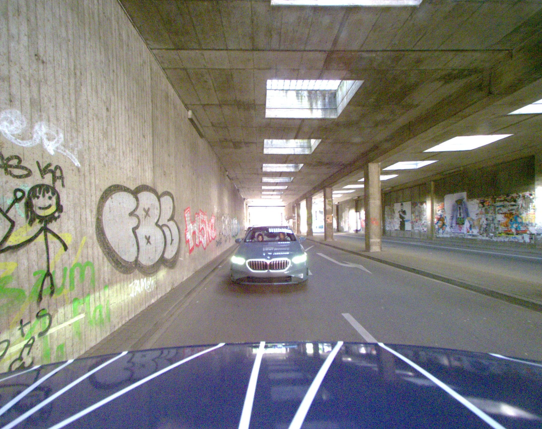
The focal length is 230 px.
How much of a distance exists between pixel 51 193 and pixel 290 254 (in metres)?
4.48

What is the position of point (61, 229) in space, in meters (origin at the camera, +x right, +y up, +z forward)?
(-2.25, -0.16, 2.37)

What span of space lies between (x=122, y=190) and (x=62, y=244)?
1.33 metres

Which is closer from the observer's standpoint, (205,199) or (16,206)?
(16,206)

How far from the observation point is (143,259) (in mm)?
3985

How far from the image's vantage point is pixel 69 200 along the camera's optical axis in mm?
2518

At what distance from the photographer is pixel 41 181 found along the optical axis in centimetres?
216

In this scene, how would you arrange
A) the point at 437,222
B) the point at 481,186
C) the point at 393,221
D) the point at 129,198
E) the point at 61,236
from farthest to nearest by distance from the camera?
the point at 393,221 > the point at 437,222 > the point at 481,186 > the point at 129,198 > the point at 61,236

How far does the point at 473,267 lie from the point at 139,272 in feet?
33.3

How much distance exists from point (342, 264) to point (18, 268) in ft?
29.2

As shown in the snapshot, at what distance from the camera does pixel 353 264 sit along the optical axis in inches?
353

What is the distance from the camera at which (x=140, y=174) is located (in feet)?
13.3

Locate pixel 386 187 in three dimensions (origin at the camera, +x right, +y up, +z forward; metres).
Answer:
(11.23, 2.59, 23.20)

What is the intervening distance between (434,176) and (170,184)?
1937 centimetres

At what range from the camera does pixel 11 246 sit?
1.88m

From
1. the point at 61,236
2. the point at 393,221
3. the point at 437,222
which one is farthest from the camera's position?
the point at 393,221

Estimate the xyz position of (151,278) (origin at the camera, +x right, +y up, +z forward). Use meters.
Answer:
(-2.29, -1.22, 4.24)

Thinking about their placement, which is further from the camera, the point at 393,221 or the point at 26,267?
the point at 393,221

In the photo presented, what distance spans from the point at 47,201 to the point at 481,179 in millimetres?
19322

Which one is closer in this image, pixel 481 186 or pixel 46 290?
pixel 46 290

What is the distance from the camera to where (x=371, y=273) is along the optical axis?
7.39 meters

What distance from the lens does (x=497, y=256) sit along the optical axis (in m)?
10.5

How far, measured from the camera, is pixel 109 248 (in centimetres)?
311
